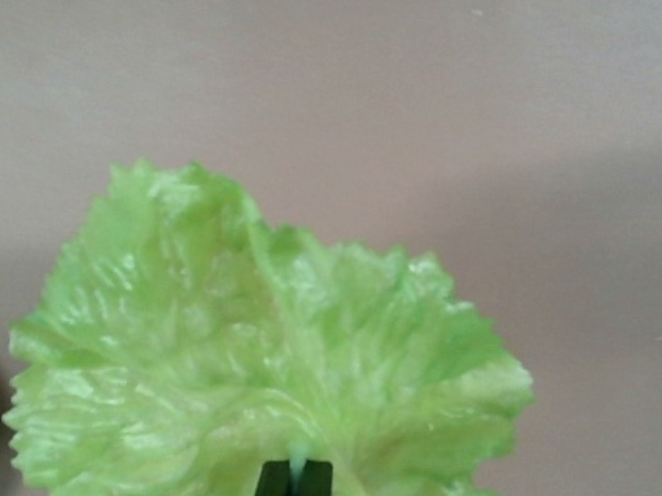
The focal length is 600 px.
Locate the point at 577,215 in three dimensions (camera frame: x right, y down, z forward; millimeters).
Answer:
(157, -20, 379)

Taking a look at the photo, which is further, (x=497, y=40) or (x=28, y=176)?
(x=28, y=176)

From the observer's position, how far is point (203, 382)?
14.7 centimetres

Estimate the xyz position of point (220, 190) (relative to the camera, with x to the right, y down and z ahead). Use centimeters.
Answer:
(-2.7, -1.4, 14.6)

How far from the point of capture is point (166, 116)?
37.6 centimetres

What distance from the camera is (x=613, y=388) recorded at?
1.321 feet

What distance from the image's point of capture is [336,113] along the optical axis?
1.220 feet

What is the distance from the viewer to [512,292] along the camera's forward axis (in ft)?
1.283

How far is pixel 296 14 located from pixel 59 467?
29.1 cm

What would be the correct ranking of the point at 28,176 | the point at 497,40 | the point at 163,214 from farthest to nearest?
1. the point at 28,176
2. the point at 497,40
3. the point at 163,214

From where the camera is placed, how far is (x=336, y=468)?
5.77 inches

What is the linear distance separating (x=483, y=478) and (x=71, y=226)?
1.092ft

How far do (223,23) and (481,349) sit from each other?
285mm

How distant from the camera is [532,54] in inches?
14.20

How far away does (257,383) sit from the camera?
14.7 centimetres

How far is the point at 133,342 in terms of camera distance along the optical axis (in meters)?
0.147

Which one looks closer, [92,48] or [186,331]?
[186,331]

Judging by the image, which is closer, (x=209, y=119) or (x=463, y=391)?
(x=463, y=391)

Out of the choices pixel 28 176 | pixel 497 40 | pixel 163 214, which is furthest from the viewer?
pixel 28 176

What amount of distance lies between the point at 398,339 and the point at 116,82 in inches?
11.70

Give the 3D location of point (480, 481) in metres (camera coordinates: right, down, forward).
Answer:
(0.108, 0.169, 0.421)

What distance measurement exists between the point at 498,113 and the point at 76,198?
10.69 inches

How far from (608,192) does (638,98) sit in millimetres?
58
